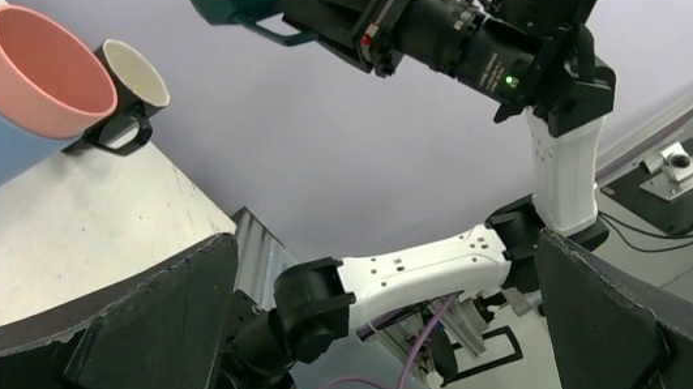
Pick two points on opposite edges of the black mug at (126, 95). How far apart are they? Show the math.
True span ≈ 11.0 cm
Opposite edges: (109, 151), (139, 54)
Span in pixels = √((139 − 109)² + (151 − 54)²) = 102 px
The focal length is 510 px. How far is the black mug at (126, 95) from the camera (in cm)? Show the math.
Depth = focal length × true span / span in pixels = 510 × 11.0 / 102 = 55.0 cm
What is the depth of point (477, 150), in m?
0.84
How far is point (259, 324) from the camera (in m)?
0.55
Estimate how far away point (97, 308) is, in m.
0.09
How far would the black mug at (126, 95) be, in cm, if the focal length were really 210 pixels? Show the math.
Depth = focal length × true span / span in pixels = 210 × 11.0 / 102 = 22.6 cm
